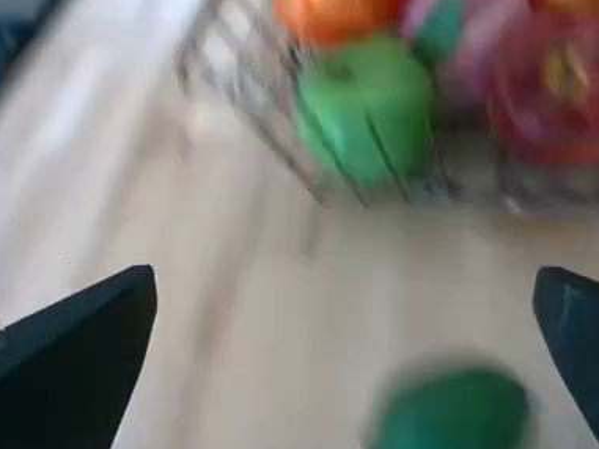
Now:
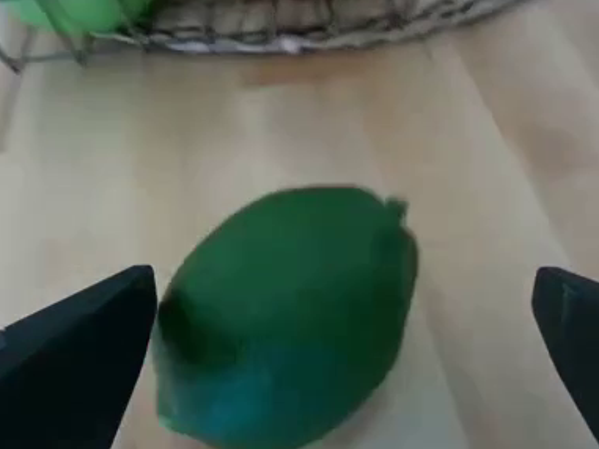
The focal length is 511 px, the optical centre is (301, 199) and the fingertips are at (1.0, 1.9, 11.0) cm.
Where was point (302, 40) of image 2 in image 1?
[522, 200]
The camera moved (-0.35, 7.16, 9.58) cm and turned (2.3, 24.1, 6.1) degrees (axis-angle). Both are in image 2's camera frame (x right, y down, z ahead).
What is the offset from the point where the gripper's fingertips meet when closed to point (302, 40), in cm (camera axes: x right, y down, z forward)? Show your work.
Same point in image 1: (522, 200)
Lens distortion: small
Corrected for the turn = (522, 200) rotated by (-2.3, -24.1, -6.1) degrees = (295, 209)
Disparity in y = 209 - 40 = 169 px
Pixels from centre = 209 - 199 = 10 px
Depth = (focal length · move down - pixels from centre · move ahead) / disparity = (511 · 7.16 - 10 · 9.58) / 169 = (3658.76 - 95.8) / 169 = 3562.96 / 169 = 21.1 cm
Right of the camera = (x - centre x) · depth / focal length = (302 - 301) · 21.1 / 511 = 0.0 cm
Down from the camera = (y - centre y) · depth / focal length = (40 - 199) · 21.1 / 511 = -6.6 cm
Offset = (right, down, depth) - fingertips = (0.0, -6.6, 21.1) - (1.0, 1.9, 11.0) = (-1.0, -8.5, 10.1) cm
If I closed now, would that point be between the fingertips? no
